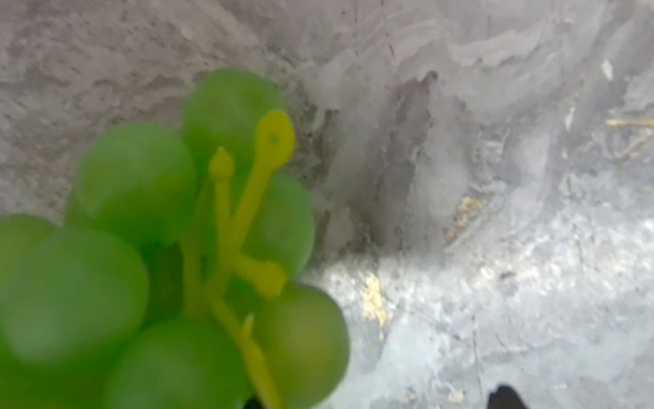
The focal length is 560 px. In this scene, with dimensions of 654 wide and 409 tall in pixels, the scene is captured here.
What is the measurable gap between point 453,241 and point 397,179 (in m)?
0.019

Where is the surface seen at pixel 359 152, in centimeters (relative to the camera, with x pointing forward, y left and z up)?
(12.1, -0.7, 1.1)

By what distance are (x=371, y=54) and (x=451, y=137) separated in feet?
0.078

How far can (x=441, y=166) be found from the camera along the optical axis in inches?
4.74

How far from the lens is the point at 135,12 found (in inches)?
4.45

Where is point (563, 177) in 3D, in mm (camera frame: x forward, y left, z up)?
(119, -52, 6)

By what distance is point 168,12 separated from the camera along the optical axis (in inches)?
4.43

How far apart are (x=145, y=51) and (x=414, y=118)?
5.7 centimetres

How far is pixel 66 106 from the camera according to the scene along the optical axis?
0.399 feet

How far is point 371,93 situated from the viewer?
11.6cm

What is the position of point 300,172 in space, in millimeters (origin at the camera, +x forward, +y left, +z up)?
(123, 5, 7)

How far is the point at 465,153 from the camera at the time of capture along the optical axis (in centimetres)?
11.9

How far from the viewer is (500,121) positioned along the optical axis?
0.116 m

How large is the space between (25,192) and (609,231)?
0.127 m

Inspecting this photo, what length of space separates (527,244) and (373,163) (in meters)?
0.039

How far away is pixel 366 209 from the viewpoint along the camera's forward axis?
4.93 inches

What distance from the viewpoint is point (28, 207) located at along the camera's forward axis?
0.429 feet
